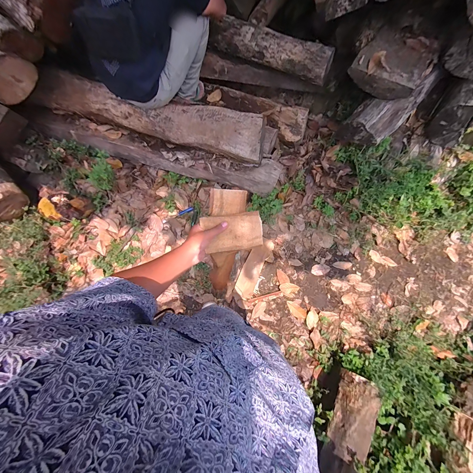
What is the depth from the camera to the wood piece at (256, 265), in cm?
143.9
